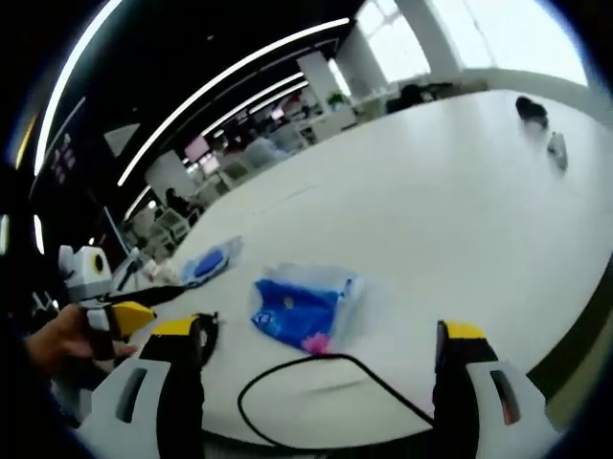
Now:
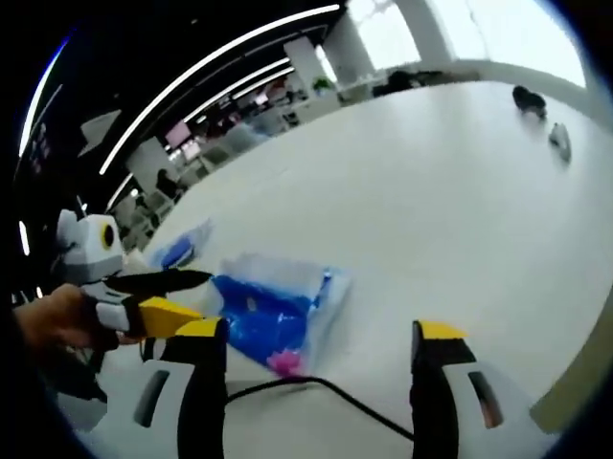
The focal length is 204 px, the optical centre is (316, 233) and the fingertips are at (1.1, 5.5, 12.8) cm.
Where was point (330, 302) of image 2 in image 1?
[350, 299]
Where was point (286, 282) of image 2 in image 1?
[318, 283]
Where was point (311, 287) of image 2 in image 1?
[337, 286]
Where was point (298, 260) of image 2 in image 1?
[324, 268]
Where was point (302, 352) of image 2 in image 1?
[329, 336]
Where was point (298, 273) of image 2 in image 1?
[328, 276]
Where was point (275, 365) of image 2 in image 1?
[309, 347]
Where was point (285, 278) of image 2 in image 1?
[317, 280]
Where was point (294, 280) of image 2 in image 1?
[324, 282]
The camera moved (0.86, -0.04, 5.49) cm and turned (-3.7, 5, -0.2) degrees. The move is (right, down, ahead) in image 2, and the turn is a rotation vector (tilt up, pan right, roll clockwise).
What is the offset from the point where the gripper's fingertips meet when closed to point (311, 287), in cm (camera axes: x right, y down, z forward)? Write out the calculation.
In image 1: (337, 286)
Lens distortion: small
With the camera's turn undone = (337, 286) rotated by (3.7, -5, 0.2) degrees = (319, 272)
Shift in y = 272 − 287 = -15 px
Pixels from centre = 272 − 233 = 39 px
Depth = (focal length × move down − pixels from centre × move ahead) / shift = (204 × (-0.04) − 39 × 5.49) / (-15) = (-8.16 − 214.11) / (-15) = -222.27 / (-15) = 14.8 cm
Right of the camera = (x − centre x) × depth / focal length = (311 − 316) × 14.8 / 204 = -0.4 cm
Down from the camera = (y − centre y) × depth / focal length = (287 − 233) × 14.8 / 204 = 3.9 cm
From the fingertips = (right, down, depth) − fingertips = (-0.4, 3.9, 14.8) − (1.1, 5.5, 12.8) = (-1.5, -1.6, 2.0) cm
Between the fingers? no
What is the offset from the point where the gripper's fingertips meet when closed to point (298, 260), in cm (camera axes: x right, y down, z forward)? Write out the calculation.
In image 1: (324, 268)
Lens distortion: small
With the camera's turn undone = (324, 268) rotated by (3.7, -5, 0.2) degrees = (306, 255)
Shift in x = 306 − 298 = 8 px, too small to triangulate
Depth by eye ≈ 23.7 cm
Right of the camera = (x − centre x) × depth / focal length = (298 − 316) × 23.7 / 204 = -2.1 cm
Down from the camera = (y − centre y) × depth / focal length = (260 − 233) × 23.7 / 204 = 3.1 cm
From the fingertips = (right, down, depth) − fingertips = (-2.1, 3.1, 23.7) − (1.1, 5.5, 12.8) = (-3.2, -2.4, 10.9) cm
Between the fingers? no
